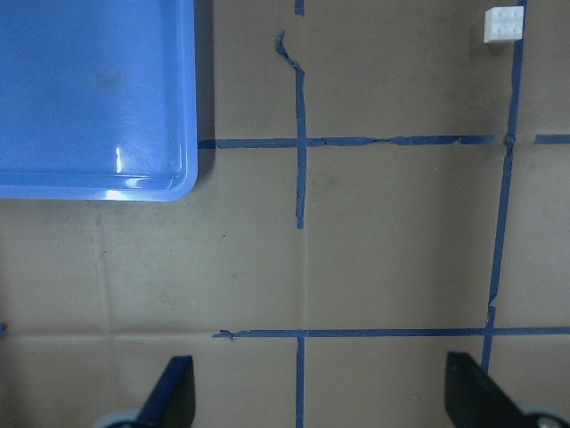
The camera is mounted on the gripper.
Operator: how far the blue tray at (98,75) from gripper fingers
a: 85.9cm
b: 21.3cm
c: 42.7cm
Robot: c: 42.7cm
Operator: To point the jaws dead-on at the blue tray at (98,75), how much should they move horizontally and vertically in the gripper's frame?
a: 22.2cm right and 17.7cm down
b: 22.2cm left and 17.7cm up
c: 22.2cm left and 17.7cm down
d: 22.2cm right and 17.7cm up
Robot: b: 22.2cm left and 17.7cm up
